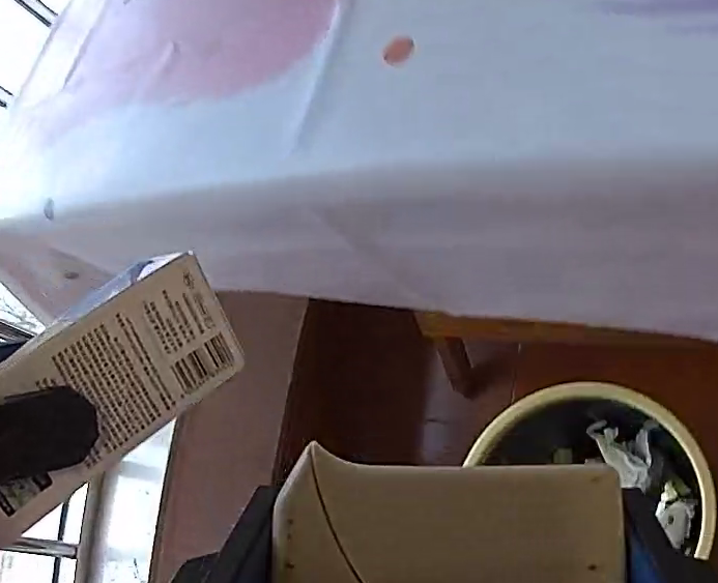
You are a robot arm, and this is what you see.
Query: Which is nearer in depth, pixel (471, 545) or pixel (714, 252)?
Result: pixel (471, 545)
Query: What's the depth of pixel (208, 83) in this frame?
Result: about 28.1 centimetres
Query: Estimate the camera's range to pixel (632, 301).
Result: about 22.6 centimetres
